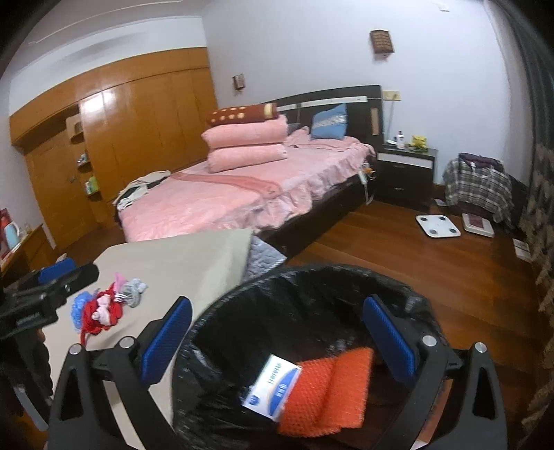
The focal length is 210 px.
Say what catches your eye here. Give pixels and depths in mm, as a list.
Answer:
- white-and-blue box [273,387]: 269 mm
- black bag [311,287]: 349 mm
- beige table [180,262]: 467 mm

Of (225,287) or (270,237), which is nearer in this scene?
(225,287)

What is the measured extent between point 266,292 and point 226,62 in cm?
368.1

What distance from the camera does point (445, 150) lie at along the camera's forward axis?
1277 mm

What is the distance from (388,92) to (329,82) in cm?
65.4

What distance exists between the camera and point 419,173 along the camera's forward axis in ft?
4.162

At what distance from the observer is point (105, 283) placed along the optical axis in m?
0.432

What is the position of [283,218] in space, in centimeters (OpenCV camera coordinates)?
(3.1, -9.0, 105.9)

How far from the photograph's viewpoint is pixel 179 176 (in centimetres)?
175.8

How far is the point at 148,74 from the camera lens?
6.904 feet

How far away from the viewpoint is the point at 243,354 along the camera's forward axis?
309 mm

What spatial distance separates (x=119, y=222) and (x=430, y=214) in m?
2.730

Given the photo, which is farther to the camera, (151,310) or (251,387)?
(151,310)

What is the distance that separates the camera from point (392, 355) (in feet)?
0.229

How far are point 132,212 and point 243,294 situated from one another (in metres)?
1.185

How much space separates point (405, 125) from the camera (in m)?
1.442

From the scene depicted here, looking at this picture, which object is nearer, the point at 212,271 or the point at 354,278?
the point at 354,278

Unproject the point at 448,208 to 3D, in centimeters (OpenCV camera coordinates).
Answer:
(138.6, -22.3, 129.7)
